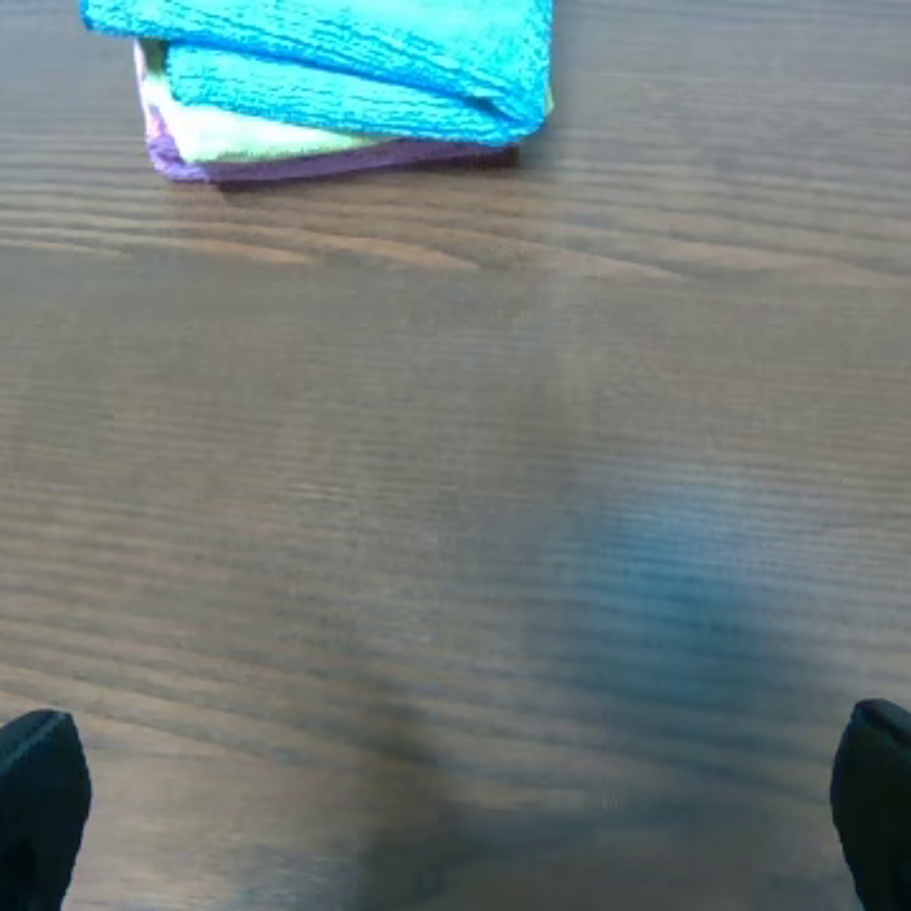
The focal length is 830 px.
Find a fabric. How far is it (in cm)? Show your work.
Pixel: (413, 67)
Edges: (168, 73), (547, 73)
Size in the image = 547 - 168 = 379 px
True size ≈ 13.3 cm
Depth = focal length · true size / size in the image = 830 · 13.3 / 379 = 29.1 cm
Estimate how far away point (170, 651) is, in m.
0.215
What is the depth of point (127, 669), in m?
0.213
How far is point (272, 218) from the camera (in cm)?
32.1
